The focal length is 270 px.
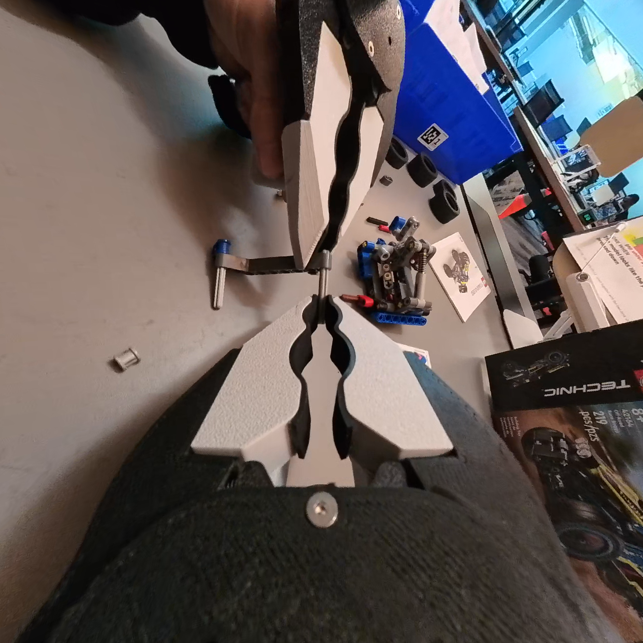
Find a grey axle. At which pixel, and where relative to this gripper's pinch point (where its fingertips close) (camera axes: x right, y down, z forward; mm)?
[323,278], offset (1, -8, -11)

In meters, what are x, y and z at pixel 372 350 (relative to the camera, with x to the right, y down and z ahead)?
(0.018, 0.010, 0.094)

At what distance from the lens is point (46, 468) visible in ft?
0.314

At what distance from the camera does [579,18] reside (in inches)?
163.39

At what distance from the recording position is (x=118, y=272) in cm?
13.0

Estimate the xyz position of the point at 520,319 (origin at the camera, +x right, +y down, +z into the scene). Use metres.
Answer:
(0.338, -0.004, 0.459)

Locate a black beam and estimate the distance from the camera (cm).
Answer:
(275, 266), 15.7 cm

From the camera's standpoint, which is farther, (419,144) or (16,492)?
(419,144)

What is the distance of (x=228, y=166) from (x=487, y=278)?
42.2 cm

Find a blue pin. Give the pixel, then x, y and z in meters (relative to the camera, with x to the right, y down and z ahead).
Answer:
[222, 247], at (-0.058, -0.043, 0.157)

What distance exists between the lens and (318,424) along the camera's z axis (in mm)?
167

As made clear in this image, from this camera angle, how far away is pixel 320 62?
0.384 ft

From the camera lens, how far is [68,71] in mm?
147

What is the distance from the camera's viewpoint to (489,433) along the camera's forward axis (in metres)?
0.067

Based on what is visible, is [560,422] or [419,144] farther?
[419,144]

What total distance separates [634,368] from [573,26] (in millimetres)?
7112

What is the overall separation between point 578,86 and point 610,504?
6833 millimetres

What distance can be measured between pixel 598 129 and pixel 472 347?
1.997 meters

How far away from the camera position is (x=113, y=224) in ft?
0.444

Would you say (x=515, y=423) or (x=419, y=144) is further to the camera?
(x=419, y=144)
